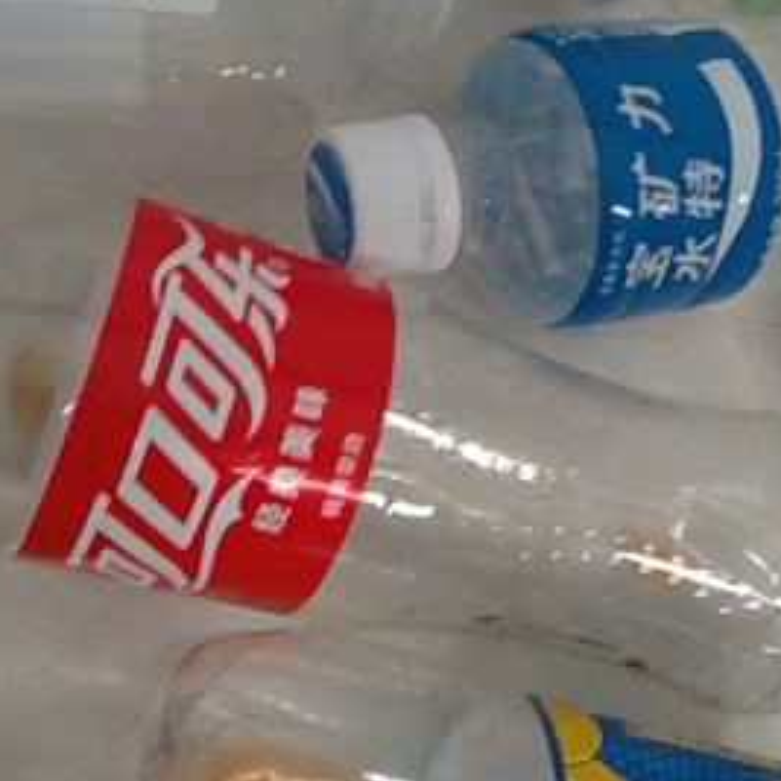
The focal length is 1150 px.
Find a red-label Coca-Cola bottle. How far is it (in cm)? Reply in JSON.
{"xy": [358, 446], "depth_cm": 18.0}
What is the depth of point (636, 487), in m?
0.21
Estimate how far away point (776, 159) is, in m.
0.23
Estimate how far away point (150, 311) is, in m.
0.17
